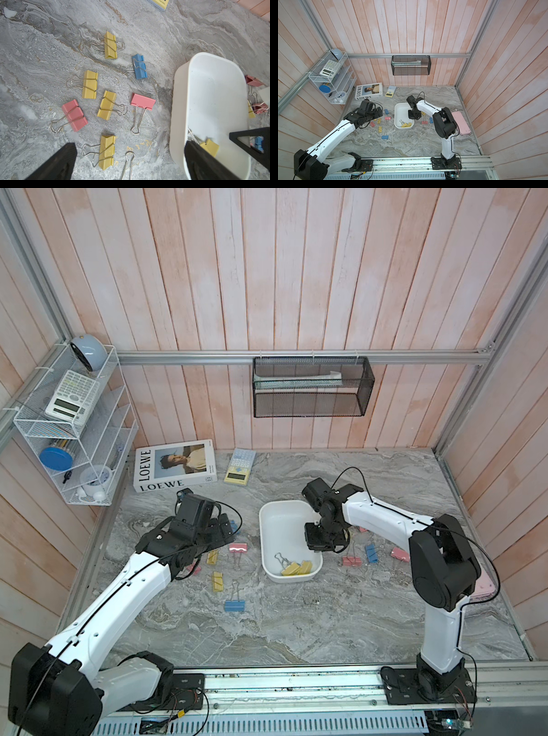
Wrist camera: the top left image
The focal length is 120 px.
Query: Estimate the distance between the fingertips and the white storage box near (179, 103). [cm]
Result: 17.6 centimetres
